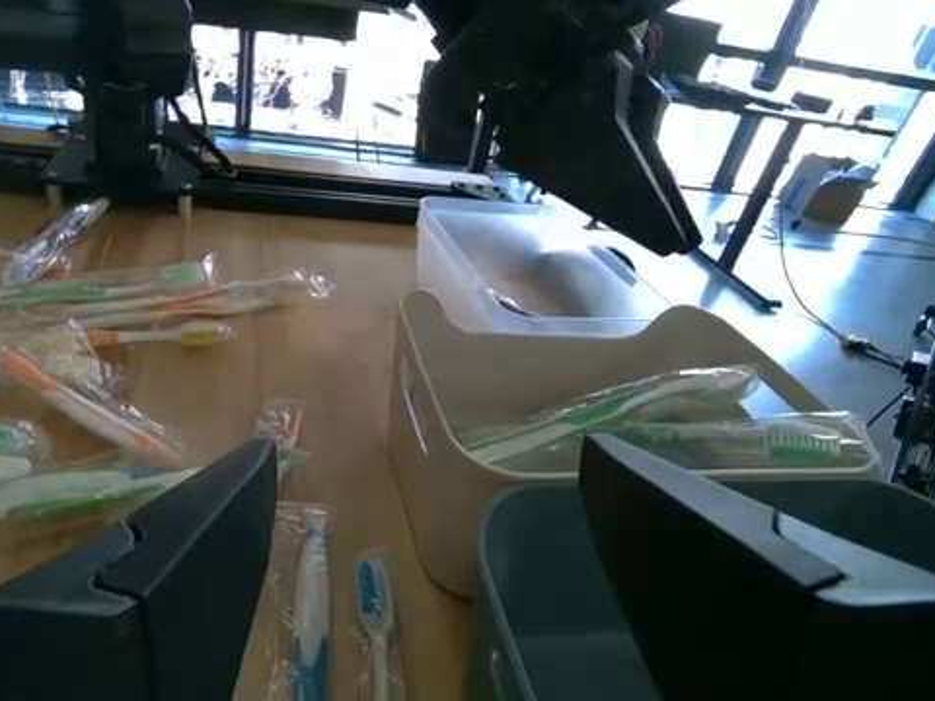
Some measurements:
### Tell me: is the white bin @ column 517, row 252 closer to or farther from the camera than the beige bin @ column 474, row 378?
farther

### Would the fingertips overshoot the toothbrush @ column 371, row 567 if the gripper advanced 8 cm?
no

### Would a person carrying the white bin @ column 517, row 252 over to the toothbrush @ column 371, row 567 have to move it toward the right or the left side of the photo?
left

### Considering only the image's vertical axis, to reach the white bin @ column 517, row 252, which way does the toothbrush @ column 371, row 567 need to move?
up

### Should the beige bin @ column 474, row 378 go down or up in the frame in order to reach the toothbrush @ column 371, row 567?
down

### In this image, should the gripper shift left or right to widen the gap between itself and the beige bin @ column 474, row 378?
left

